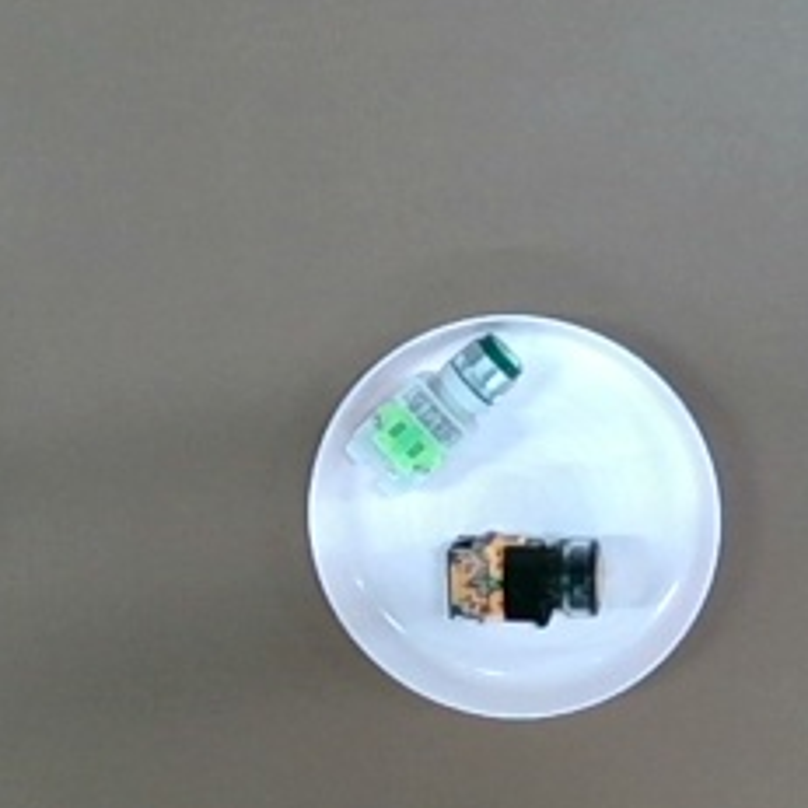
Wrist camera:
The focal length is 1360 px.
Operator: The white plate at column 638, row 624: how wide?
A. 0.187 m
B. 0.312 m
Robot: A
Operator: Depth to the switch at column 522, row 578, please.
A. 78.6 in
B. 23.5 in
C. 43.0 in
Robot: B
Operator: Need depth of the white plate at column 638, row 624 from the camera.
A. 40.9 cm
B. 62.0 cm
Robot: B
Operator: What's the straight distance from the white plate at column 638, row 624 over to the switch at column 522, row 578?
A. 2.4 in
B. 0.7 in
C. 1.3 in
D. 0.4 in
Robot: A
